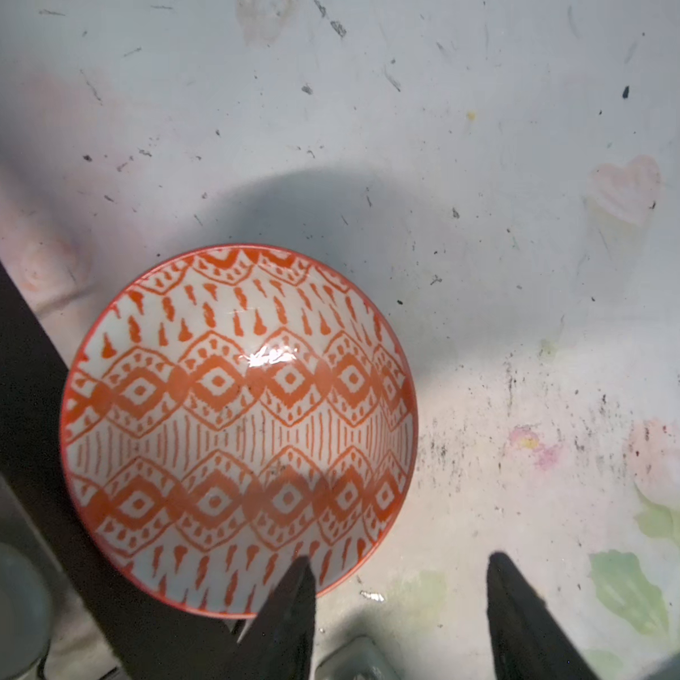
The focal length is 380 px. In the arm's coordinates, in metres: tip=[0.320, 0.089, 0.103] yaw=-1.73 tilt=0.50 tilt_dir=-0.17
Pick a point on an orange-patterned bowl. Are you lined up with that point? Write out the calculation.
Orange-patterned bowl: at (241, 402)
Spot straight below the gripper: (391, 518)
Error right in the picture ≈ -0.068 m
Error up in the picture ≈ 0.033 m
Picture right, in the arm's axes = (cos(yaw), sin(yaw)) = (cos(-1.73), sin(-1.73)) = (-0.159, -0.987)
Picture up, in the arm's axes = (-sin(yaw), cos(yaw)) = (0.987, -0.159)
Move = error right × picture right + error up × picture up = -0.068 × (-0.159, -0.987) + 0.033 × (0.987, -0.159) = (0.043, 0.062) m
Goal = tip + move = (0.320, 0.089) + (0.043, 0.062) = (0.363, 0.151) m
Distance to move = √(0.043² + 0.062²) = 0.075 m
Lined up (within 0.02 m)? 0.075 ≥ 0.02, so no
